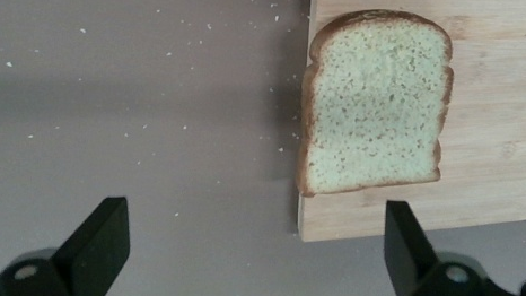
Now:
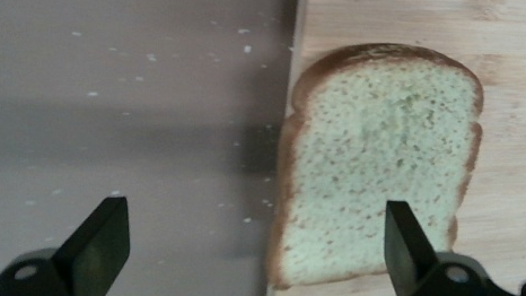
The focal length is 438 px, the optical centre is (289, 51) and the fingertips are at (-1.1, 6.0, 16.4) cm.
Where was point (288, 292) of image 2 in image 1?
[313, 200]
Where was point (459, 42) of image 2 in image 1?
[433, 7]
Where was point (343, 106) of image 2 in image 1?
[346, 55]
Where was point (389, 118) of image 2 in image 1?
[382, 63]
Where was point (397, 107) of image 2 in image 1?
[387, 56]
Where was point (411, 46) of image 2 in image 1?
[395, 11]
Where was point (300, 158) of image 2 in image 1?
[318, 94]
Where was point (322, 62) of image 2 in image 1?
[330, 24]
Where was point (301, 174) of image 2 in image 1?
[318, 106]
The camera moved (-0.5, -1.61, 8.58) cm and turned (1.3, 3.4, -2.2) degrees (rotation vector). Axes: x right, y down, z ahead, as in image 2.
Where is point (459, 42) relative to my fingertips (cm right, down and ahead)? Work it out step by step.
Match in image 1: (433, 7)
Lens distortion: small
Corrected for the turn = (433, 7) rotated by (-1.3, -3.4, 2.2) degrees = (406, 23)
Disparity in x = 406 - 459 = -53 px
Pixels from centre = 406 - 289 = 117 px
Depth = (focal length · move right - pixels from centre · move ahead) / disparity = (438 · (-0.5) - 117 · 8.58) / (-53) = (-219 - 1003.86) / (-53) = -1222.86 / (-53) = 23.1 cm
Right of the camera = (x - centre x) · depth / focal length = (459 - 289) · 23.1 / 438 = 9.0 cm
Down from the camera = (y - centre y) · depth / focal length = (42 - 51) · 23.1 / 438 = -0.5 cm
From the fingertips = (right, down, depth) - fingertips = (9.0, -0.5, 23.1) - (-1.1, 6.0, 16.4) = (10.1, -6.5, 6.7) cm
If I closed now, would that point be between the fingertips? no
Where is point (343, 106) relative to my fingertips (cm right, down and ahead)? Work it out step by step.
Match in image 1: (346, 55)
Lens distortion: small
Corrected for the turn = (346, 55) rotated by (-1.3, -3.4, 2.2) degrees = (319, 67)
Disparity in y = 67 - 106 = -39 px
Pixels from centre = 67 - 51 = 16 px
Depth = (focal length · move down - pixels from centre · move ahead) / disparity = (438 · (-1.61) - 16 · 8.58) / (-39) = (-705.18 - 137.28) / (-39) = -842.46 / (-39) = 21.6 cm
Right of the camera = (x - centre x) · depth / focal length = (343 - 289) · 21.6 / 438 = 2.7 cm
Down from the camera = (y - centre y) · depth / focal length = (106 - 51) · 21.6 / 438 = 2.7 cm
From the fingertips = (right, down, depth) - fingertips = (2.7, 2.7, 21.6) - (-1.1, 6.0, 16.4) = (3.8, -3.3, 5.2) cm
If I closed now, would that point be between the fingertips? no
